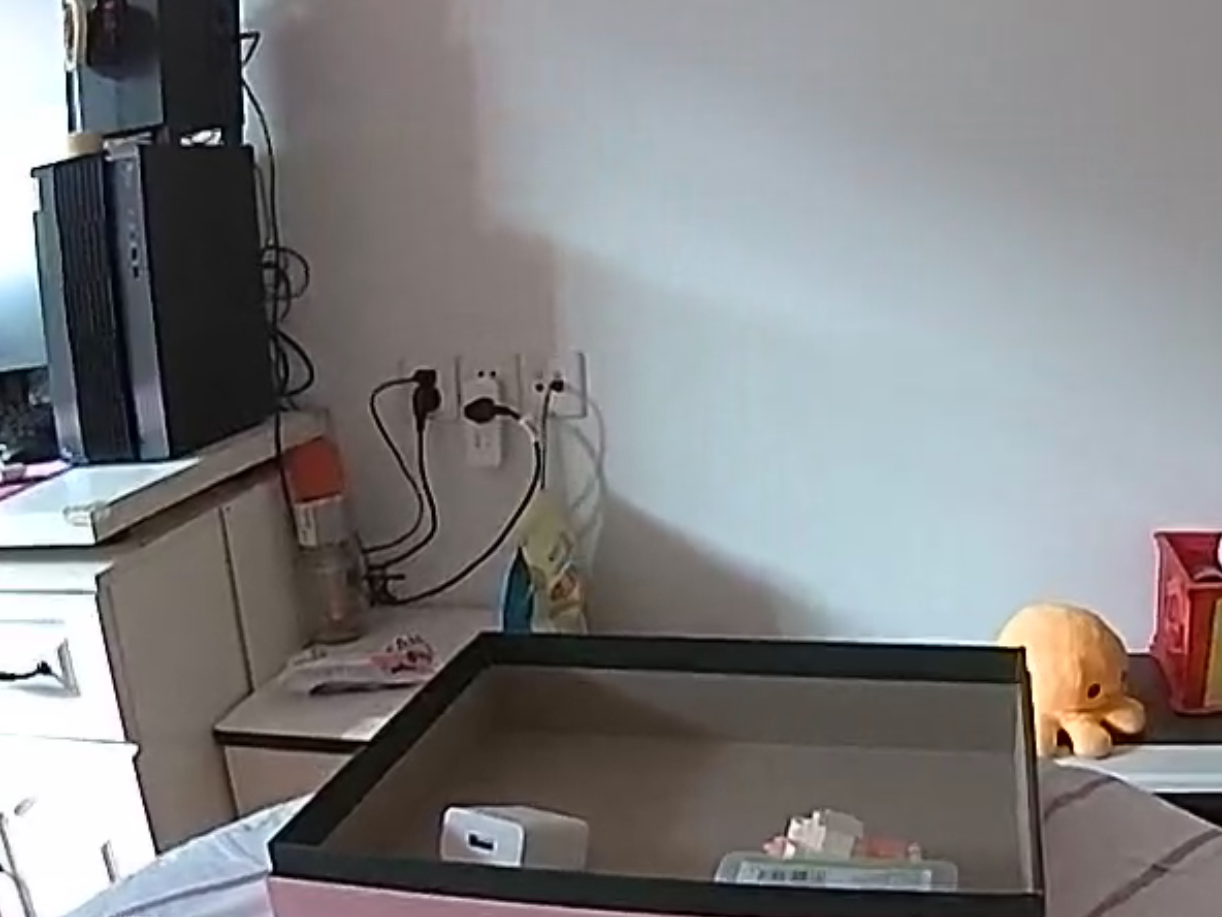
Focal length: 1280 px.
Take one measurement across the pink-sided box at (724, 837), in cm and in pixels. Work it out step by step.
True size ≈ 30.6 cm
Edges: (289, 824), (1038, 847)
Size in the image = √((1038 − 289)² + (847 − 824)²) = 749 px
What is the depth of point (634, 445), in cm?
160.3
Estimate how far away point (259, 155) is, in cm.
155.9
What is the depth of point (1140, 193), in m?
1.436
